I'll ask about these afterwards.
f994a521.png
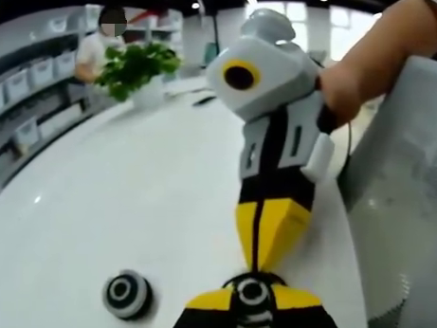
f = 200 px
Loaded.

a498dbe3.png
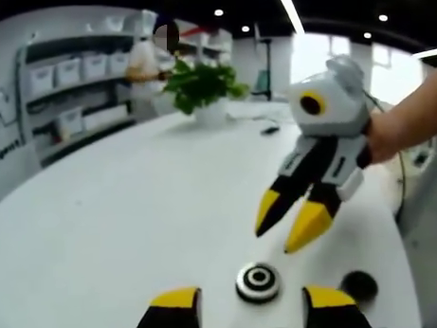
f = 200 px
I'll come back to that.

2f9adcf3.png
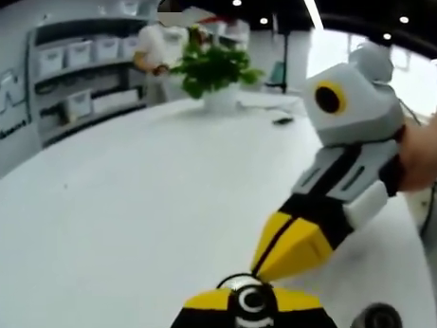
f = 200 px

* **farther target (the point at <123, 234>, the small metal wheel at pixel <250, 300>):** The point at <123, 234>
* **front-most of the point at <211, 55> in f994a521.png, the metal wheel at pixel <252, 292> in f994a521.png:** The metal wheel at pixel <252, 292> in f994a521.png
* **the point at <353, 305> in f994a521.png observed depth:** 9.4 centimetres
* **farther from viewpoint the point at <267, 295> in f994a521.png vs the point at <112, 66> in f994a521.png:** The point at <112, 66> in f994a521.png
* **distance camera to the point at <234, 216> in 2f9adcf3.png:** 22.6 centimetres
